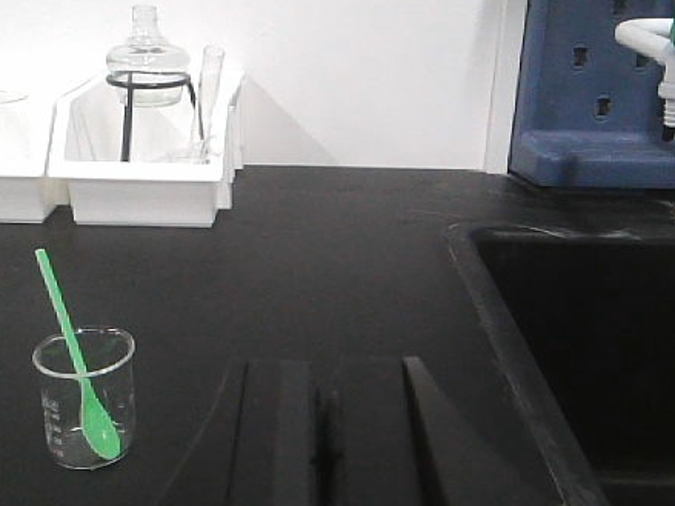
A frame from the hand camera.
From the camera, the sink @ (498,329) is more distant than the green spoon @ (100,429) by 6 in.
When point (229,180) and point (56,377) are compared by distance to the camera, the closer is point (56,377).
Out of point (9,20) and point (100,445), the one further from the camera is point (9,20).
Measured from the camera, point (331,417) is 4 in away.
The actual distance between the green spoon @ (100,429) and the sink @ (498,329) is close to 11 in.
